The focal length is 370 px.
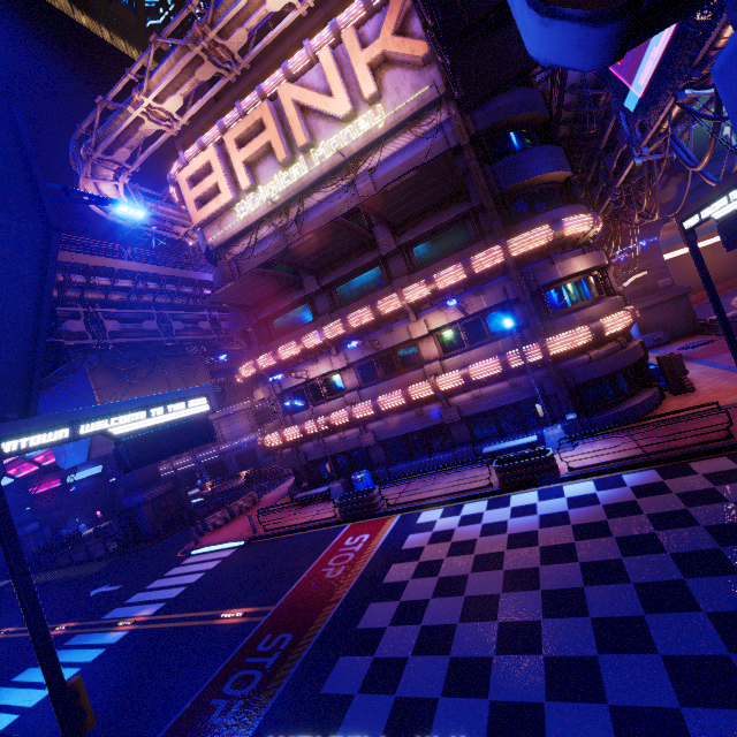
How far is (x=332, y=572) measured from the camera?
12.9 meters

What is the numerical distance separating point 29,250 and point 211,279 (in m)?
26.1

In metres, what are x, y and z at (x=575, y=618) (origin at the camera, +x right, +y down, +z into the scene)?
(4.11, 4.98, 7.32)

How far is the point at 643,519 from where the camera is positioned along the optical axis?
959cm

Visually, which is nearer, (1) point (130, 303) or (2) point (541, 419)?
(2) point (541, 419)

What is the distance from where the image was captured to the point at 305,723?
719 centimetres

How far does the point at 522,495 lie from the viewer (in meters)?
13.5

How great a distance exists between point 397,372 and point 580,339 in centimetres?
891

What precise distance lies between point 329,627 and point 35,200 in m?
11.9

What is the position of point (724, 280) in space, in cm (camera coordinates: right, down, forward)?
(5613, -1387, 5803)

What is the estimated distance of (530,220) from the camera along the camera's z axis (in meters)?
16.6

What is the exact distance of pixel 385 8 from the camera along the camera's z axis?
55.6 feet

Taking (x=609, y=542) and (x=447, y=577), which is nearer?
(x=609, y=542)

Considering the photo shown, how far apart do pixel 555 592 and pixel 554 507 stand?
13.5 ft

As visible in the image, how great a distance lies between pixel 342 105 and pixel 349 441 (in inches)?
680

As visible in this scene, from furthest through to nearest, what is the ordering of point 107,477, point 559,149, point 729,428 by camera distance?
point 107,477 → point 559,149 → point 729,428

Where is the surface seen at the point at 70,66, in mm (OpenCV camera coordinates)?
(-47737, -48475, 59094)

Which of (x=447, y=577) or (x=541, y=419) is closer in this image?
(x=447, y=577)

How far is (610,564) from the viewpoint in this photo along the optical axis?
843cm

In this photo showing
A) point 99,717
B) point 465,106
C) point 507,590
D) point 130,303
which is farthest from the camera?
point 130,303

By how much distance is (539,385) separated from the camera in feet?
56.1

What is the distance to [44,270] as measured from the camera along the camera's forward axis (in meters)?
7.47

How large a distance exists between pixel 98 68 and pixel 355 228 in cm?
7815
